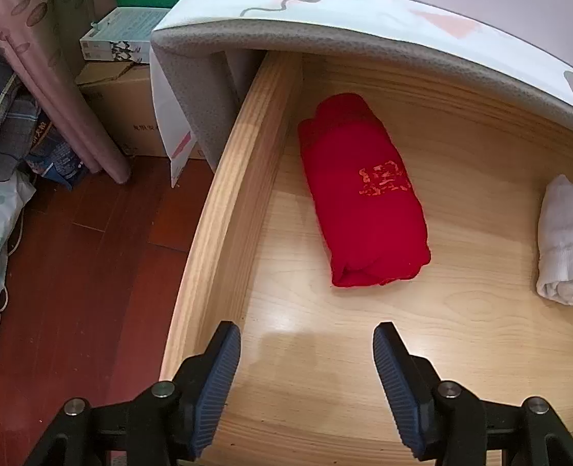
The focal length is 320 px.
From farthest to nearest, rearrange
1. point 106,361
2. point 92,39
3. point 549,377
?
point 106,361 > point 92,39 > point 549,377

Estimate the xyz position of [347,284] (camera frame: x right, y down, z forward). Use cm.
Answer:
(3.5, 3.0, 17.8)

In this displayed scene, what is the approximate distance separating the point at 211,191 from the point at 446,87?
0.214 m

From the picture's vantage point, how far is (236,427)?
6.03 inches

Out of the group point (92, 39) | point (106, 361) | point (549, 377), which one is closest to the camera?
point (549, 377)

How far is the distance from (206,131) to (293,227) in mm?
89

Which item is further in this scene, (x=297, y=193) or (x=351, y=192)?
(x=297, y=193)

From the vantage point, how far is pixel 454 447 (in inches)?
1.96

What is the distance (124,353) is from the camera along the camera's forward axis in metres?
0.525

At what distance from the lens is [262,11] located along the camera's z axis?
0.107m

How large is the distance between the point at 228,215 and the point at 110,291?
54.8 cm

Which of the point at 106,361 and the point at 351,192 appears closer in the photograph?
the point at 351,192

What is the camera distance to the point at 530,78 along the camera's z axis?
9.0cm

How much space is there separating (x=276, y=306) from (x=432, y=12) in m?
0.192

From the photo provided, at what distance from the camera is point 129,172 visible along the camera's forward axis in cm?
60.4

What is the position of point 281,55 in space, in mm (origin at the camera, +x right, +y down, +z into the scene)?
(-5, -121, 192)

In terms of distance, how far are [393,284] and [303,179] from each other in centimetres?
10.1

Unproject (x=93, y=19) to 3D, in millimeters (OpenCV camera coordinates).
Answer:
(-374, -405, 411)

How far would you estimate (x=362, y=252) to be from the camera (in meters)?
0.168

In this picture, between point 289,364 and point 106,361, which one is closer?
point 289,364

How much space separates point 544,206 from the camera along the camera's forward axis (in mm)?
196

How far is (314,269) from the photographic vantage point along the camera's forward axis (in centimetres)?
21.1
